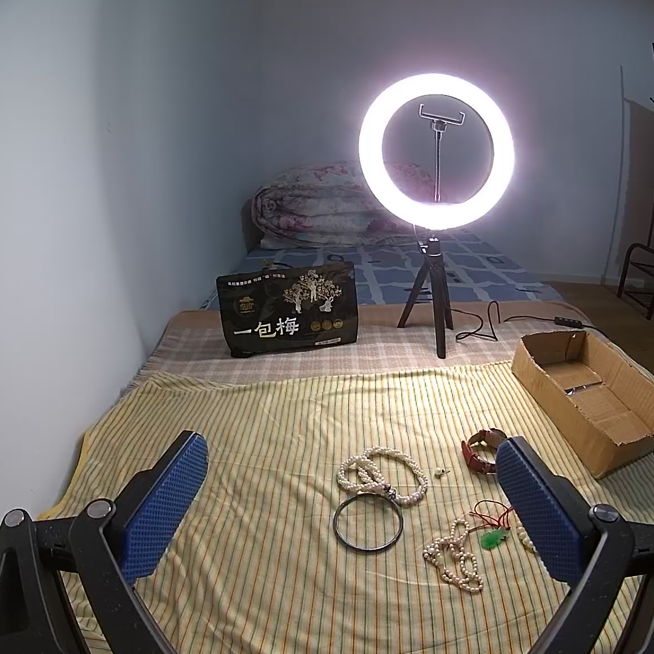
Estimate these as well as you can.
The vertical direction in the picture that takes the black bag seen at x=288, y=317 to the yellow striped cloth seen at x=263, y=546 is down.
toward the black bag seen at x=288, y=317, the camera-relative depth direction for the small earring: farther
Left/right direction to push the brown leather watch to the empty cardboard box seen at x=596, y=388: right.
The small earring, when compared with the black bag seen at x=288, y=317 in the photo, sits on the right.
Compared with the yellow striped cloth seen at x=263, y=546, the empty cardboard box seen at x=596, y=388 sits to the right in the photo.
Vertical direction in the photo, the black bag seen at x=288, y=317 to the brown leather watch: down.
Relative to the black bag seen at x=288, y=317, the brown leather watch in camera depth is closer.
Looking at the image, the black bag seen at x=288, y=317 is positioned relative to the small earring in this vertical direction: up.
